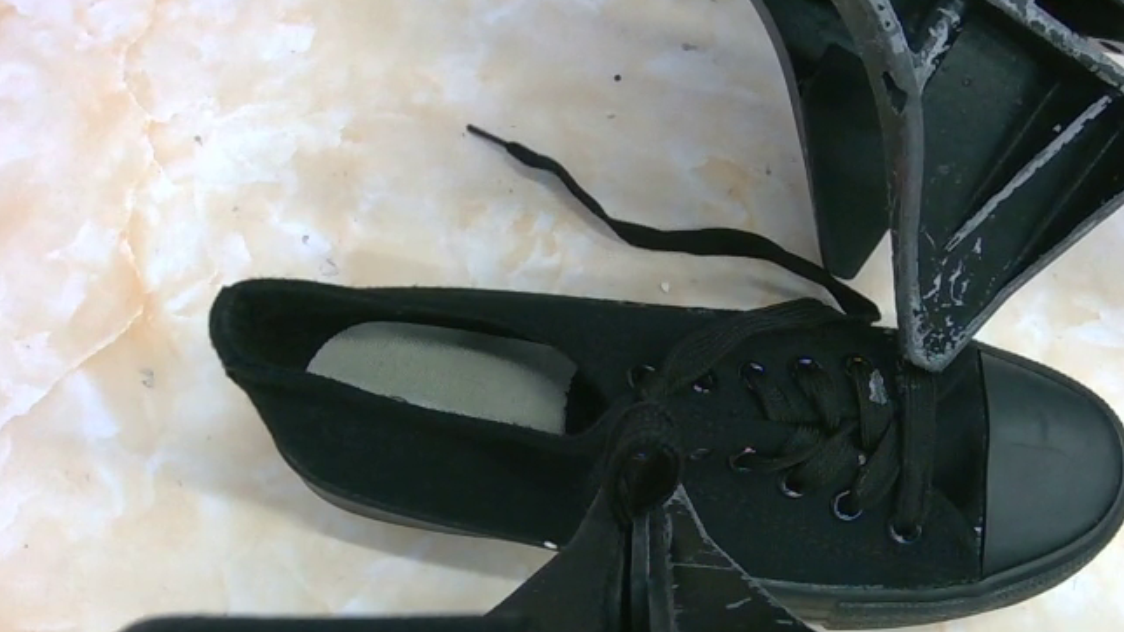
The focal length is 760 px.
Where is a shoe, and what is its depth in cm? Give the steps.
Position in the image: (911, 493)
Edges: (212, 317), (1113, 533)
Span in the image = √((1113 - 212)² + (533 - 317)²) = 927 px
Actual span ≈ 24.9 cm
Depth = focal length · actual span / span in the image = 760 · 24.9 / 927 = 20.4 cm
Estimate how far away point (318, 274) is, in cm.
25.2
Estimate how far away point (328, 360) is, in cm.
21.7
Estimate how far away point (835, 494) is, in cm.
20.3
